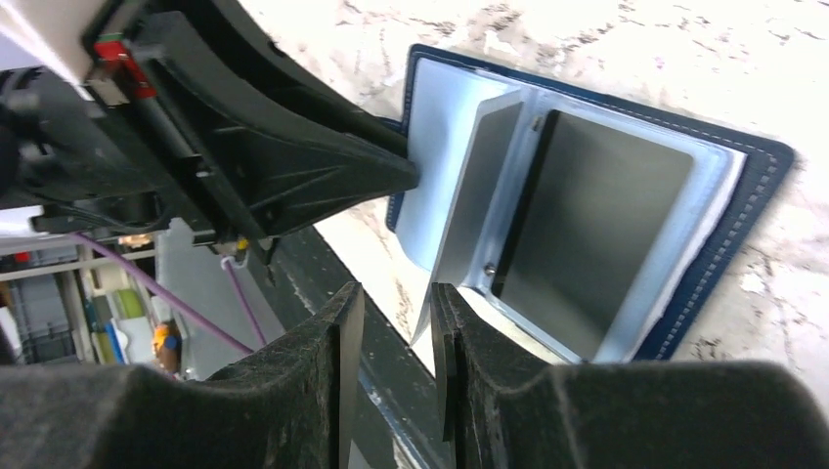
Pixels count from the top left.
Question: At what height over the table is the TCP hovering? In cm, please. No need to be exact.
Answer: The fingertips are 7 cm off the table.

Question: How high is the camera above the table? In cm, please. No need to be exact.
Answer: The lens's height over the table is 16 cm.

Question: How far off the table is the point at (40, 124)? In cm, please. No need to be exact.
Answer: Measured up from the table, the point at (40, 124) is at 15 cm.

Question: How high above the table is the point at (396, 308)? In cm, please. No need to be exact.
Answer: The point at (396, 308) is 0 cm above the table.

